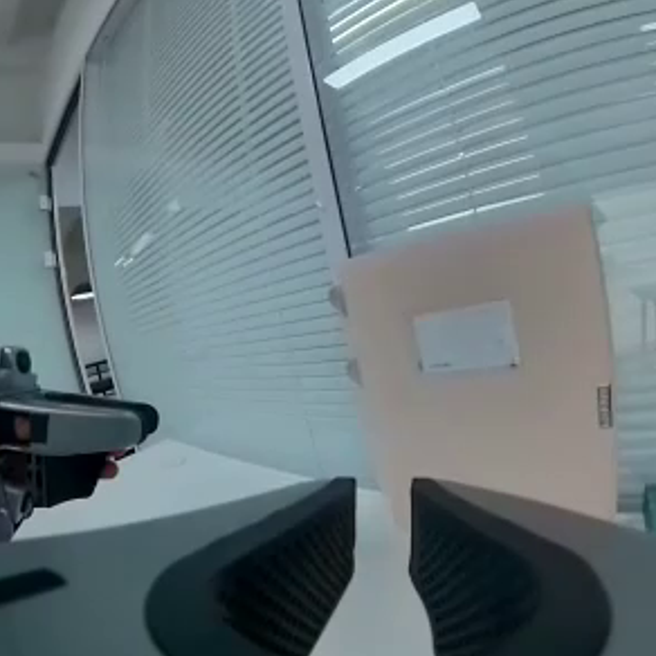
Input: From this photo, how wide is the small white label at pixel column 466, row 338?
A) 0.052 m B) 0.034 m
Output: A
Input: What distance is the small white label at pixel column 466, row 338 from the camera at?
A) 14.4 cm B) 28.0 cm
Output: B
